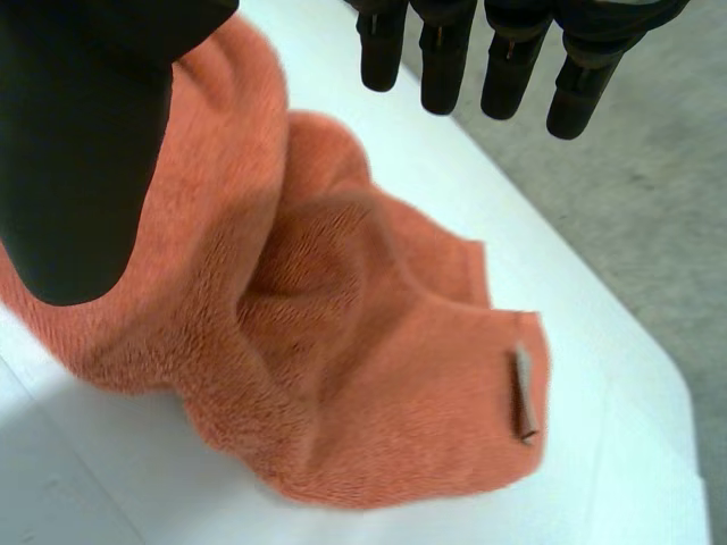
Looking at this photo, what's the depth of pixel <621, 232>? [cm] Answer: 54.5 cm
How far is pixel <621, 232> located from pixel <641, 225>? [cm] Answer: 2.2 cm
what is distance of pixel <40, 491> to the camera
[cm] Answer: 14.6 cm
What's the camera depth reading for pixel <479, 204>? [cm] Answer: 48.6 cm
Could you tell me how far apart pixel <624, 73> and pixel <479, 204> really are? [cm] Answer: 21.1 cm
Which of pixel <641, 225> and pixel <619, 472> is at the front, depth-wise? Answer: pixel <619, 472>
